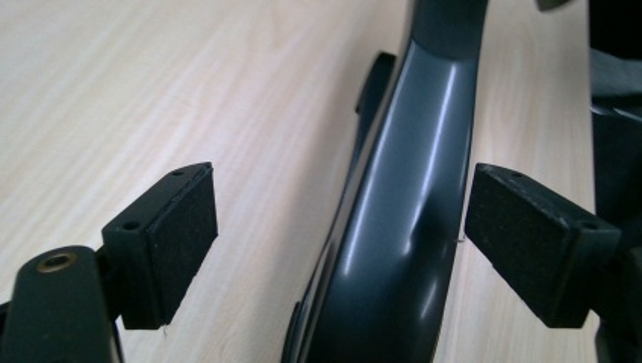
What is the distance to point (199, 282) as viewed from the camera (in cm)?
16.5

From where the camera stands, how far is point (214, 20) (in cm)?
25.6

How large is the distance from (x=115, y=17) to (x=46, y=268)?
25.0 centimetres

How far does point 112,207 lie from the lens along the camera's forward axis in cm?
17.7

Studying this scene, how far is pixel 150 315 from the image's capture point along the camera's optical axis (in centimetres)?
7.3

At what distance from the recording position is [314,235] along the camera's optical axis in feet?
0.600

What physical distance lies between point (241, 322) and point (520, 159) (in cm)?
20.5

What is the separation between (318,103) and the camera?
0.746 feet

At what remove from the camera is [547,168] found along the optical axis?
0.732ft

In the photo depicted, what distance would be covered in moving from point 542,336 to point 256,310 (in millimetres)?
149

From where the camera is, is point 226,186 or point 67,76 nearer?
point 226,186

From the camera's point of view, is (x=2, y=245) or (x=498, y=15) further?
(x=498, y=15)

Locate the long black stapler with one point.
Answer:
[392,227]

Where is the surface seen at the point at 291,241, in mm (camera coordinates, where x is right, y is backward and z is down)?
(-16, -180, 33)

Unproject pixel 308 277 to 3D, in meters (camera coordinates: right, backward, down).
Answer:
(-0.007, -0.171, 0.050)

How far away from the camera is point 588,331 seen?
175mm

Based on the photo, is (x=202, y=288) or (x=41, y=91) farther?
(x=41, y=91)

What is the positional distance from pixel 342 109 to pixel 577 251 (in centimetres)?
18.0
